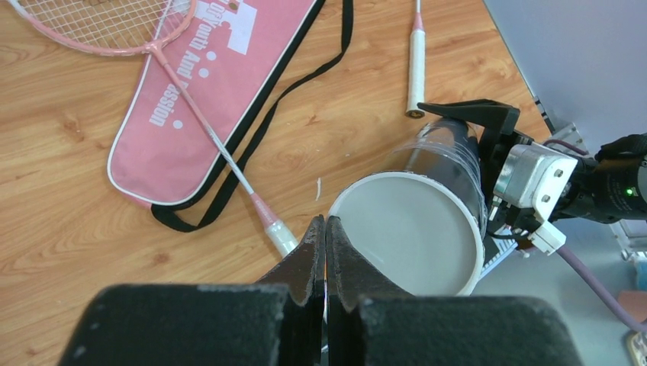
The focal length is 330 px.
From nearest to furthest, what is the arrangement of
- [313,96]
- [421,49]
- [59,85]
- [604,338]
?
1. [59,85]
2. [313,96]
3. [421,49]
4. [604,338]

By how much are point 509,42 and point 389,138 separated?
18.21 inches

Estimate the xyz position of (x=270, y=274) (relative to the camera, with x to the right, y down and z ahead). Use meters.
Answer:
(-0.015, 0.023, 0.085)

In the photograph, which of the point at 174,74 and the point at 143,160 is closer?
the point at 143,160

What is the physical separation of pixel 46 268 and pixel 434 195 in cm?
37.9

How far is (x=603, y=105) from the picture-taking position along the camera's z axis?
66.2 centimetres

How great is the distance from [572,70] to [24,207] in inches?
36.28

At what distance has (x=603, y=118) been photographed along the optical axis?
0.67m

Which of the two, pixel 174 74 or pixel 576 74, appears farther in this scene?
pixel 576 74

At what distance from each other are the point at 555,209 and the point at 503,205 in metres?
0.10

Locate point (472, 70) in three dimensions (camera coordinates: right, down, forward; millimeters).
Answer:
(279, -226, 639)

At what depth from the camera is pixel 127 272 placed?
0.35 m

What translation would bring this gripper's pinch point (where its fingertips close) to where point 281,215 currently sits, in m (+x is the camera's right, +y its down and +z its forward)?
(-0.060, 0.020, 0.277)

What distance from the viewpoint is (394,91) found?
0.55 m

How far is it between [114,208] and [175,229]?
6.6 centimetres

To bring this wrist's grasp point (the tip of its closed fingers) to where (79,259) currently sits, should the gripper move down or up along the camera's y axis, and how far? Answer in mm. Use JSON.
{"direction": "down", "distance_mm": 57}

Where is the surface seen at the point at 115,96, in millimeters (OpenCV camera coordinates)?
(-247, -104, 377)

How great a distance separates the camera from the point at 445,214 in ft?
0.44

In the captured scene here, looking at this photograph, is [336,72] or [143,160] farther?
[336,72]

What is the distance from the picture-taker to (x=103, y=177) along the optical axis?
355mm

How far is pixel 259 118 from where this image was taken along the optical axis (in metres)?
0.44

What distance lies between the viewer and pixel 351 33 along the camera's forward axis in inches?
20.92

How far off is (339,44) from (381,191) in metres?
0.44

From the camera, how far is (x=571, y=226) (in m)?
0.65

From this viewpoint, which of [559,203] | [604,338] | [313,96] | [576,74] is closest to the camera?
[559,203]

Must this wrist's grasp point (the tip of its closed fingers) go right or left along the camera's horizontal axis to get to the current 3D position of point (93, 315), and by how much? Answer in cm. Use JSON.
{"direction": "left", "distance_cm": 2.2}

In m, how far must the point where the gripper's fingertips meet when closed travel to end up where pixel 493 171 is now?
0.22
